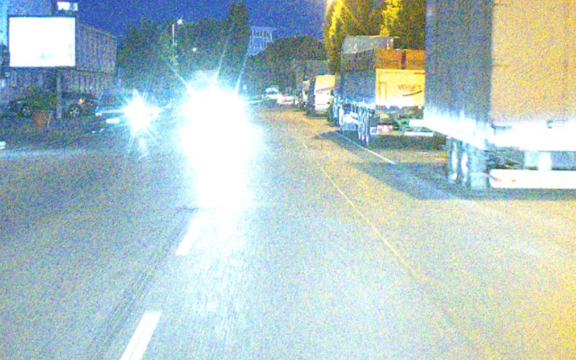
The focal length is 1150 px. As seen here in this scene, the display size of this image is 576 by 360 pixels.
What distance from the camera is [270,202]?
16309 mm

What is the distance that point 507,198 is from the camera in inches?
685

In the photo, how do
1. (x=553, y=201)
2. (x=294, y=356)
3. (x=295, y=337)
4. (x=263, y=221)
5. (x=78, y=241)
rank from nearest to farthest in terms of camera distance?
(x=294, y=356), (x=295, y=337), (x=78, y=241), (x=263, y=221), (x=553, y=201)

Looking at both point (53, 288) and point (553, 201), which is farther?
point (553, 201)

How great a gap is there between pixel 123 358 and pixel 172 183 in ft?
45.4

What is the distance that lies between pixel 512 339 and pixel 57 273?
431 cm

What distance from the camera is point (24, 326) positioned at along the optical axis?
7700 millimetres

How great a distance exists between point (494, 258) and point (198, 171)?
1282cm

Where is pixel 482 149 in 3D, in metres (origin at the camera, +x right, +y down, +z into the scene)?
(3.24, -0.48, 19.18)

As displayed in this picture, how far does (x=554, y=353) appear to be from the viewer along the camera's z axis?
22.8 feet

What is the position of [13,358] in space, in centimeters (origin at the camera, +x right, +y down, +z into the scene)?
(-159, 98, 678)

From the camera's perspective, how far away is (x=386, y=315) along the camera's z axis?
8075mm

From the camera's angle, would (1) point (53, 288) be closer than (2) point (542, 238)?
Yes

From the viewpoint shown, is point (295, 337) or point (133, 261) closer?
point (295, 337)

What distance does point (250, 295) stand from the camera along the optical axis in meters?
8.86

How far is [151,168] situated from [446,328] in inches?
683

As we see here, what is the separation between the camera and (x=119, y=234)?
41.5 feet

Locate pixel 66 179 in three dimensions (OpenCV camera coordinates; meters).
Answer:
(-4.14, -0.01, 21.70)

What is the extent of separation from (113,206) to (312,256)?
18.9 ft

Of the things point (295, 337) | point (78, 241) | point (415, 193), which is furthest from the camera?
point (415, 193)

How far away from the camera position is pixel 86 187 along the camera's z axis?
65.9 feet

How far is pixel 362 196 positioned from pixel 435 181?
366 cm

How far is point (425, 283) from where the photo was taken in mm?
9404
